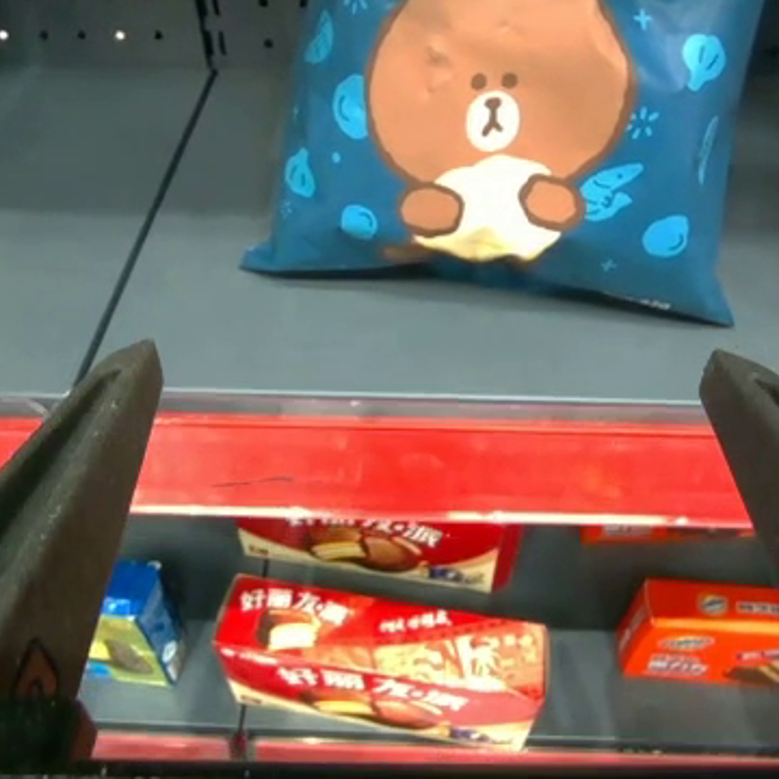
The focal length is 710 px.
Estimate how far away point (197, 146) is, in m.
0.404
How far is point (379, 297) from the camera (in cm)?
32.0
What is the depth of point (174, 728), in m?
0.610
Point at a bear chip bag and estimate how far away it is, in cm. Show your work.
Pixel: (509, 130)
Opposite edges: (289, 119), (728, 161)
Apparent size = sqrt((728 - 289)^2 + (161 - 119)^2) = 441 px
True size: about 16.6 cm
Depth = focal length * true size / apparent size = 710 * 16.6 / 441 = 26.7 cm
